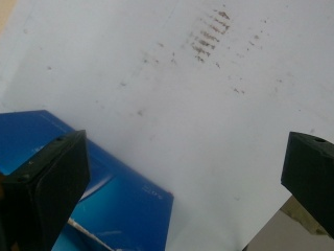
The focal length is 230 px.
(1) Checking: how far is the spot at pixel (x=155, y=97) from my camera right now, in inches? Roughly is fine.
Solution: approx. 13 inches
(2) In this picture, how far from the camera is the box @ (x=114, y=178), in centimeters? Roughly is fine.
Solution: approx. 30 centimeters
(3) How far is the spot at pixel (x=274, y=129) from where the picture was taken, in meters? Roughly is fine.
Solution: approx. 0.33 meters
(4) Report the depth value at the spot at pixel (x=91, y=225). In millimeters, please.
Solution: approx. 200 millimeters
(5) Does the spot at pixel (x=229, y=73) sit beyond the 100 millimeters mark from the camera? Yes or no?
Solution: yes
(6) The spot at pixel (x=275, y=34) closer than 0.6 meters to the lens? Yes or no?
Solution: yes
